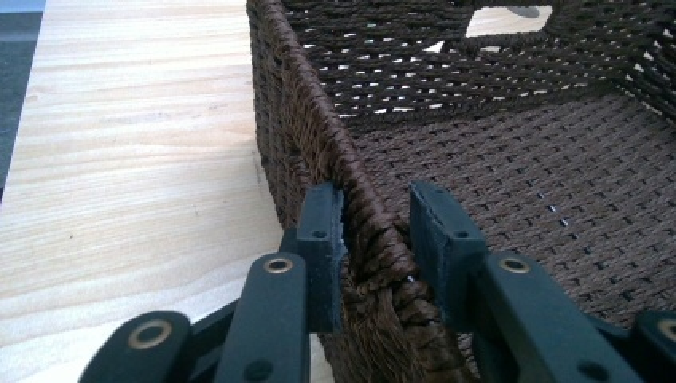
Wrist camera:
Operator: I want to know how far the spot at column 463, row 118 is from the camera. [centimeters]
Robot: 29cm
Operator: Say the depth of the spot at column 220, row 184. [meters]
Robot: 0.23m
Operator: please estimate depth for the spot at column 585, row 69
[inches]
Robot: 12in
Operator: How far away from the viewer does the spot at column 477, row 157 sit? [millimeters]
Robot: 263mm
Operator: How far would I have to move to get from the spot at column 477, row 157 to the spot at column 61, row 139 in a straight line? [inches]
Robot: 12in
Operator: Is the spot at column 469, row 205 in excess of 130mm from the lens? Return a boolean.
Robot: true
